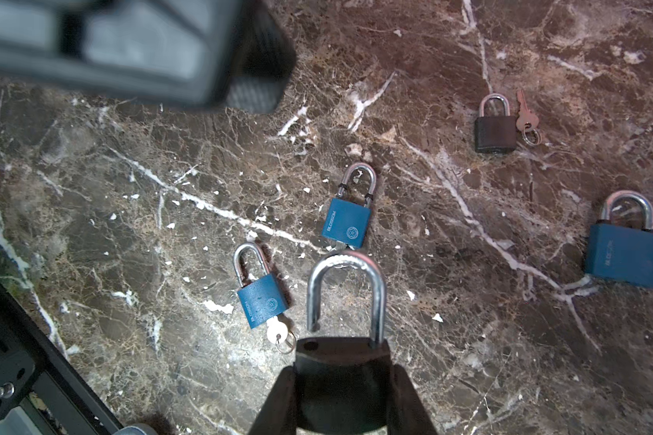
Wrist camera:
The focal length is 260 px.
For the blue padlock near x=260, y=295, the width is 4 cm.
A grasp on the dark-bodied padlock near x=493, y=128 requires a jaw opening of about 3 cm.
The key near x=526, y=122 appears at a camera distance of 23 cm.
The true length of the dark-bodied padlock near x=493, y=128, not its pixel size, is 6 cm.
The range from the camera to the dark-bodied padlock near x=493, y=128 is 23 cm.
